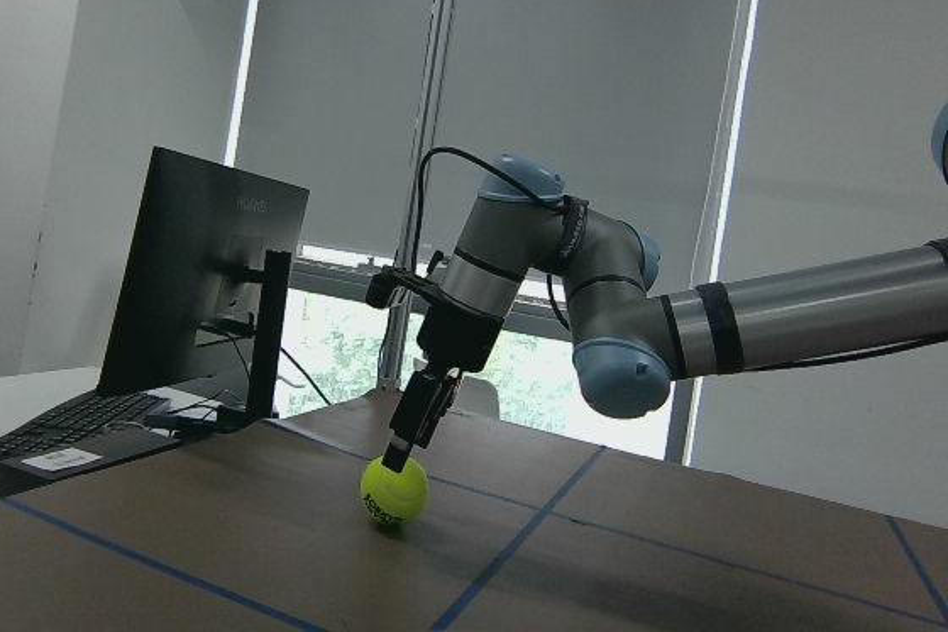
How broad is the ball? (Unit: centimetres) About 7 cm across.
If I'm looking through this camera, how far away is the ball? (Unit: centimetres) Maybe 76 cm.
